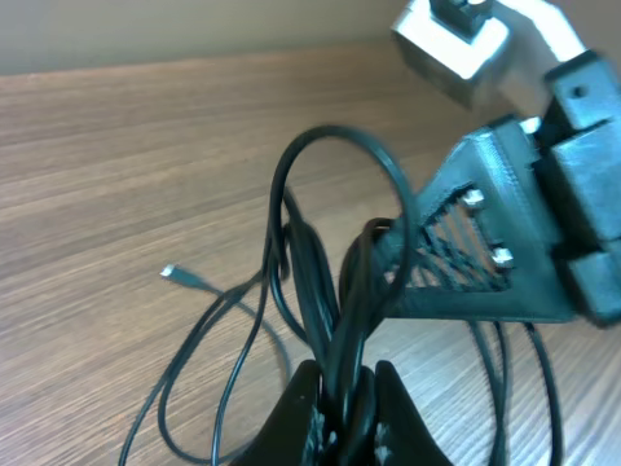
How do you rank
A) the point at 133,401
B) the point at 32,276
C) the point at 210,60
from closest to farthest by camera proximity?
the point at 133,401 < the point at 32,276 < the point at 210,60

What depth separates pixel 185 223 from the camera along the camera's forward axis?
0.42 meters

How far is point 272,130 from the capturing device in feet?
1.73

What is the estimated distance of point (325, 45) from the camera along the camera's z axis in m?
0.68

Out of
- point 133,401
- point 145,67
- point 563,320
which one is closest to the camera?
point 563,320

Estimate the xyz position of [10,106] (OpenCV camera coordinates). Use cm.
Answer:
(-29.0, -12.3, 43.4)

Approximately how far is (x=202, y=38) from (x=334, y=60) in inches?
8.14

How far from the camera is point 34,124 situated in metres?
0.43

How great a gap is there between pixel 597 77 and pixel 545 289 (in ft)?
0.20

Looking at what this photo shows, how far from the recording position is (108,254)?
379 mm

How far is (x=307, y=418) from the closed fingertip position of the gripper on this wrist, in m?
0.03

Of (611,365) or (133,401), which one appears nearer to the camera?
(133,401)

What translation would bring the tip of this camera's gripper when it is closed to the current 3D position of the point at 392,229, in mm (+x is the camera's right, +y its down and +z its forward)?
(23, -35, 59)

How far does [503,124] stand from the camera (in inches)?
5.01

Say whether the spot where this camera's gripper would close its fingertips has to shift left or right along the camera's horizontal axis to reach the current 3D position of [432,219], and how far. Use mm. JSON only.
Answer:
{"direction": "right", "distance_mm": 35}

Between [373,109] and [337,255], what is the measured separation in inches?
10.91

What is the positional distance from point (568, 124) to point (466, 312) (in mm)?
67

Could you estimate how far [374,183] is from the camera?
0.53 metres

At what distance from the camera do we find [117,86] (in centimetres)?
49.1

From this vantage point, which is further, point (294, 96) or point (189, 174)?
point (294, 96)

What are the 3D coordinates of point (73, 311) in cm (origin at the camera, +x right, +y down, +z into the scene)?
(-18.5, 6.1, 34.4)

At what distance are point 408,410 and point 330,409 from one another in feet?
0.07

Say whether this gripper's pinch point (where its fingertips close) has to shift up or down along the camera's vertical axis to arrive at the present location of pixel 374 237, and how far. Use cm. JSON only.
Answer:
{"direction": "up", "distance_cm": 3.2}

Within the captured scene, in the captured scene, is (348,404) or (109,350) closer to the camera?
(348,404)

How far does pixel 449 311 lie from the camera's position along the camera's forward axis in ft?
0.46

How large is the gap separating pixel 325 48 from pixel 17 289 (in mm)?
535

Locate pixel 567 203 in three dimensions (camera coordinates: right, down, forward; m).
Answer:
(0.068, -0.008, 0.106)
